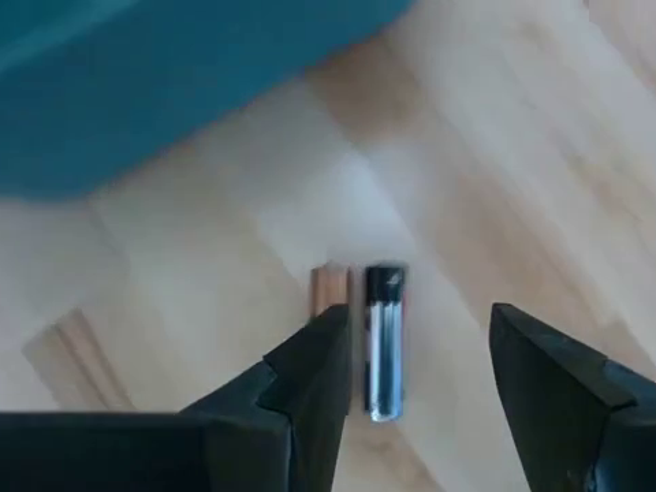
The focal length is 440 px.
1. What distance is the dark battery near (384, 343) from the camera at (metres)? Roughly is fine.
About 0.15 metres.
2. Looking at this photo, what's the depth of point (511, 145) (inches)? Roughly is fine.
About 6 inches.
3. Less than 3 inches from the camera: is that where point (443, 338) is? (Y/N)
N.
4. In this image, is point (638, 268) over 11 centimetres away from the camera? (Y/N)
Y.
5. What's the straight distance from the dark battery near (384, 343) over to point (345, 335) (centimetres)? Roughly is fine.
About 6 centimetres.
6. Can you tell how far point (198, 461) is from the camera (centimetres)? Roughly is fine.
About 4 centimetres.
